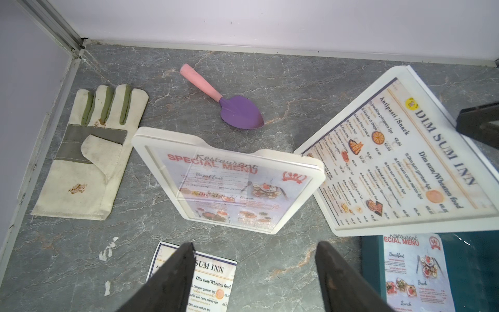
Suppose someone exchanges the positions of the work glove @ (89, 164) and the purple trowel @ (240, 113); where would the work glove @ (89, 164) sit relative to the purple trowel @ (240, 113) in the photo, right or left? -> right
If the purple trowel @ (240, 113) were nudged slightly to the right in the image, would the gap between it and the work glove @ (89, 164) in the photo shrink? -> no
Turn the image upside down: which of the purple trowel @ (240, 113) or the DIM SUM INN menu @ (215, 269) would now appear higher? -> the DIM SUM INN menu
